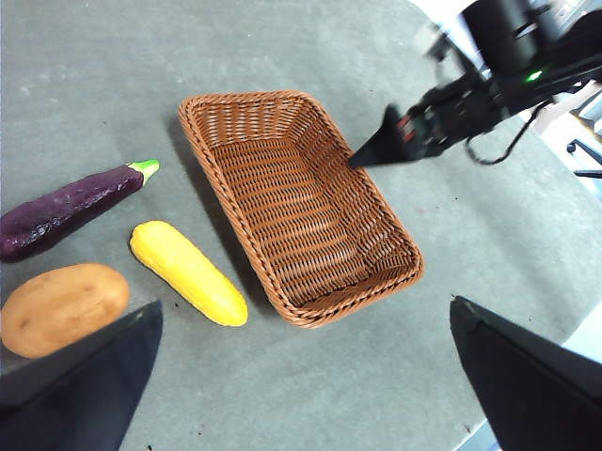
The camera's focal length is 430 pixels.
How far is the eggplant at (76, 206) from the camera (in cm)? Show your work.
True size ≈ 4.0 cm
Edges: (67, 184), (84, 224)
Size in the image = √((84 - 67)² + (224 - 184)²) = 43 px
Distance = focal length · true size / size in the image = 430 · 4.0 / 43 = 40.0 cm
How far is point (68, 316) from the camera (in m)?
0.319
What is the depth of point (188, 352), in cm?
39.0
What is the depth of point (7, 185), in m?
0.411
